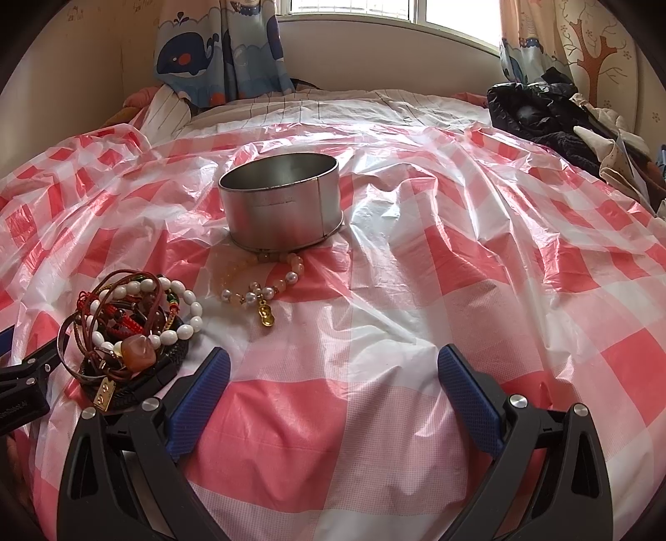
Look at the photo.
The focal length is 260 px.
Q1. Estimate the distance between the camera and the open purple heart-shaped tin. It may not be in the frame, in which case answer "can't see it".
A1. can't see it

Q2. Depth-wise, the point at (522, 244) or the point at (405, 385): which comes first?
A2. The point at (405, 385).

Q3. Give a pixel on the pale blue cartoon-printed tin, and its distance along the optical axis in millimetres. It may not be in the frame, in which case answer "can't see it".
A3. can't see it

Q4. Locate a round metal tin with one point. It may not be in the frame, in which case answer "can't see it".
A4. (282, 199)

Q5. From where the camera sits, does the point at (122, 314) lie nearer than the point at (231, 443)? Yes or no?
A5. No.

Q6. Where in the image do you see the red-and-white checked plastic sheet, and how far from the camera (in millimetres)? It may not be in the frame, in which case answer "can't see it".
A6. (416, 292), 141 mm

